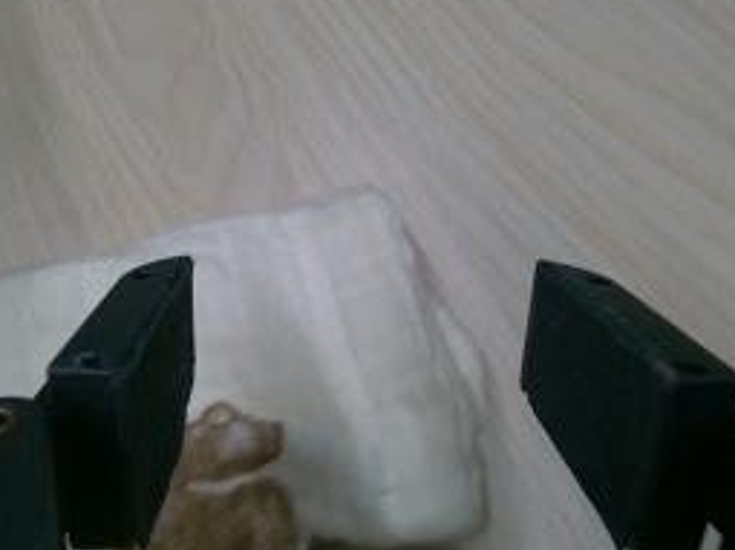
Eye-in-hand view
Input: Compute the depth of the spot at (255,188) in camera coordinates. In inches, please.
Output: 6.7 inches or so.
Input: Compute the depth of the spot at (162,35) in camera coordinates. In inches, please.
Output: 7.8 inches or so.
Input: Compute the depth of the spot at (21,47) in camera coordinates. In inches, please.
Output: 7.6 inches or so.
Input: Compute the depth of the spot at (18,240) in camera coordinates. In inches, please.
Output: 6.2 inches or so.
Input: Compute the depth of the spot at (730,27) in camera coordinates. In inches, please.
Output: 8.2 inches or so.
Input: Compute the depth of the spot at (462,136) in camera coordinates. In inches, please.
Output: 7.2 inches or so.
